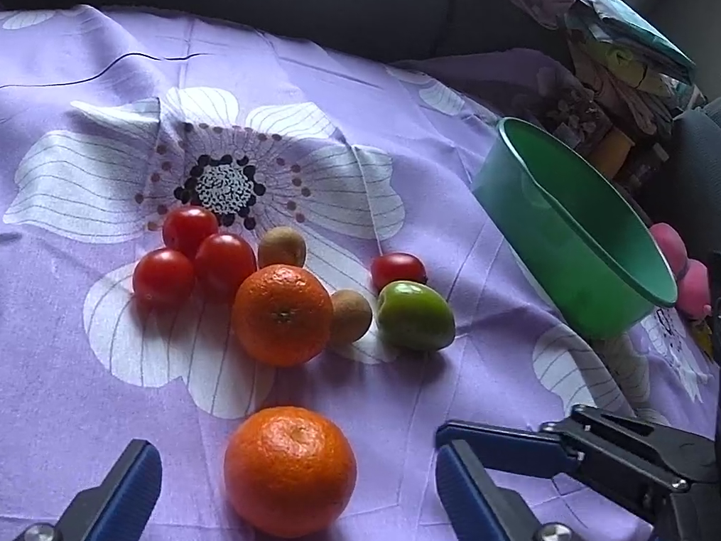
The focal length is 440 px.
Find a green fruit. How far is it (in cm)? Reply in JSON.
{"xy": [416, 318], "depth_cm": 20.6}
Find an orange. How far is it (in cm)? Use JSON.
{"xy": [290, 463], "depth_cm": 12.7}
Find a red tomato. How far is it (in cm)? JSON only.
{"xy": [187, 225], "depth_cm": 19.7}
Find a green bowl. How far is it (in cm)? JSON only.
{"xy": [582, 241], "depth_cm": 21.8}
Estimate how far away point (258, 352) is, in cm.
17.3
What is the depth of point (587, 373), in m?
0.22
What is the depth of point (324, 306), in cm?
17.6
